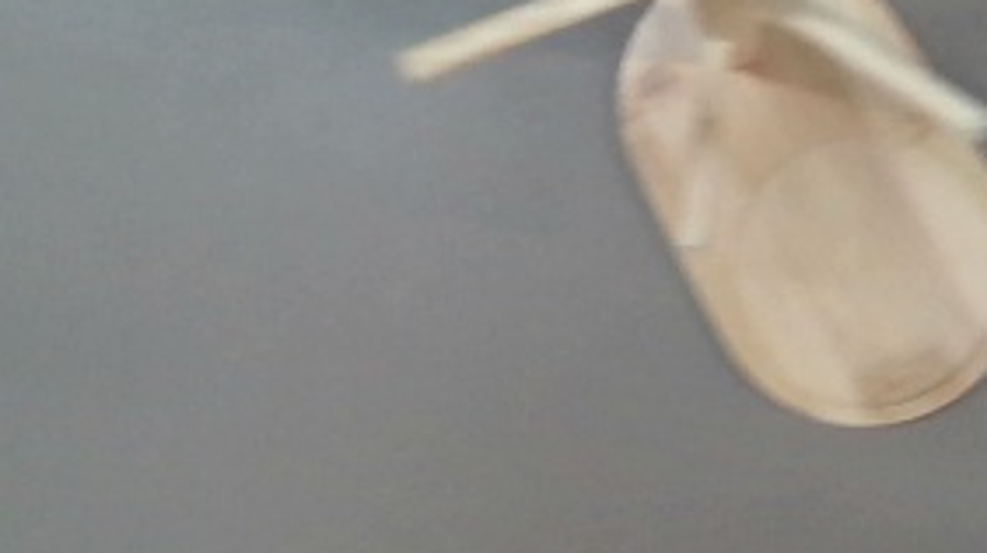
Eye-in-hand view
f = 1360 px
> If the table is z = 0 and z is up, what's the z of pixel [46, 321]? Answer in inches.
~0.0 inches
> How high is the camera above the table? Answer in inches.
~24.0 inches
